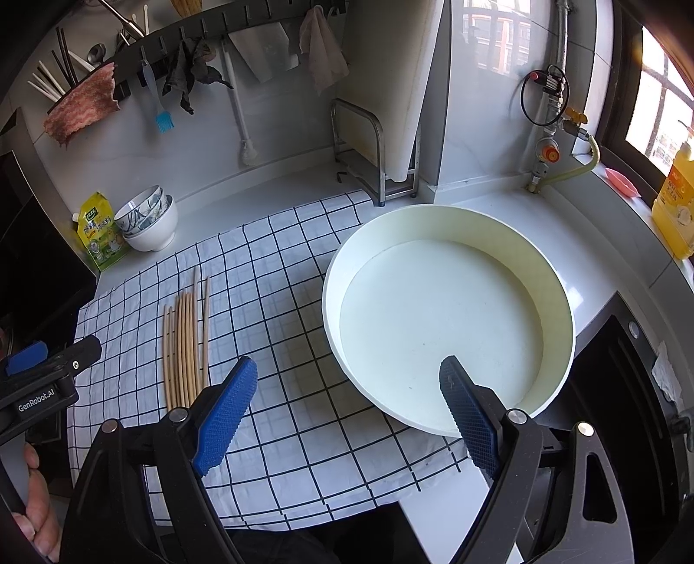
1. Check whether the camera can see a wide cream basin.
Yes.
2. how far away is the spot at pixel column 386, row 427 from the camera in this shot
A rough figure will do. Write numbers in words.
Two hundred fifty-six millimetres.
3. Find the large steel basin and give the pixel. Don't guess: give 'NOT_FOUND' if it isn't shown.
NOT_FOUND
